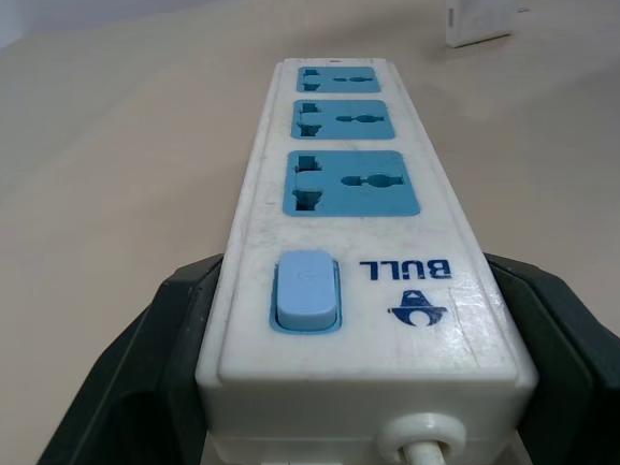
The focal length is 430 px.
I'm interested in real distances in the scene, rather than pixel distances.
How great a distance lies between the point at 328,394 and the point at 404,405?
0.01m

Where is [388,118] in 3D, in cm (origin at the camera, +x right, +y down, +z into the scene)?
(2.6, -3.8, 14.0)

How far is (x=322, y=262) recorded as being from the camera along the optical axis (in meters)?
0.08

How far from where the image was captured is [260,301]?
7.5 cm

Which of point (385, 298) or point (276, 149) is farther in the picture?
point (276, 149)

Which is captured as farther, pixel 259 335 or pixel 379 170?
pixel 379 170

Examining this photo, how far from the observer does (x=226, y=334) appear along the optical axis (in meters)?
0.07

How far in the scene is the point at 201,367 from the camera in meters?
0.07

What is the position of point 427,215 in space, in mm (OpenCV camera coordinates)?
(26, -4, 96)

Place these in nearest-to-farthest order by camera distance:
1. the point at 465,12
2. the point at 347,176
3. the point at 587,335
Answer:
the point at 587,335 → the point at 347,176 → the point at 465,12

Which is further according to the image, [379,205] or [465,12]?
[465,12]

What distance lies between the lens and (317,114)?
5.63 inches

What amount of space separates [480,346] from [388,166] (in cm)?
5.9

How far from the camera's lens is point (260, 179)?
110mm

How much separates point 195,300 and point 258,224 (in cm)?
2.6

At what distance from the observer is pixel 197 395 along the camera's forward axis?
6.6 centimetres

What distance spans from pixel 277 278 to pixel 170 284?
0.02 meters

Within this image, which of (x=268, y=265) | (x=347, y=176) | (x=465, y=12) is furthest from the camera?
(x=465, y=12)

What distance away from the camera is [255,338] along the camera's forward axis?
0.07 meters

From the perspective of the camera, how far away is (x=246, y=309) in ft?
0.24

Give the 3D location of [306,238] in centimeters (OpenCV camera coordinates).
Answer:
(-0.1, 0.1, 8.9)

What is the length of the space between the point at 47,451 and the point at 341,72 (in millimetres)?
164
